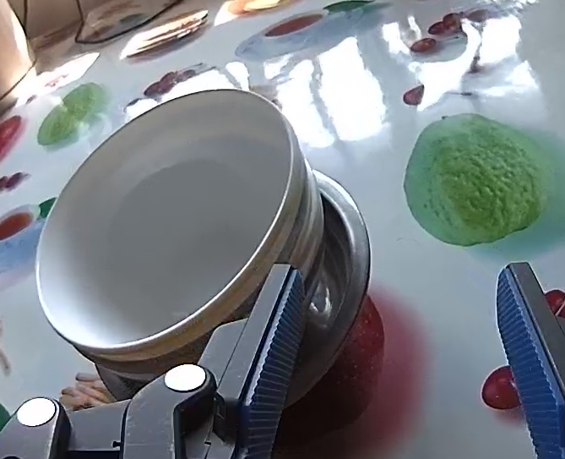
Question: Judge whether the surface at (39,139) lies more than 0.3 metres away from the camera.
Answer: Yes

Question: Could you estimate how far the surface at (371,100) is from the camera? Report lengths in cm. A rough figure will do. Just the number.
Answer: 31

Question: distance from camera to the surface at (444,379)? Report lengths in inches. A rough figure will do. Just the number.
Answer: 7

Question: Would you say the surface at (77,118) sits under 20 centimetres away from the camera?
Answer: No

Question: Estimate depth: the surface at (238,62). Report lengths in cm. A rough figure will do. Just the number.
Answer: 40

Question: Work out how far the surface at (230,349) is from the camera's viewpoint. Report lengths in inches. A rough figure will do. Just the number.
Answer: 4

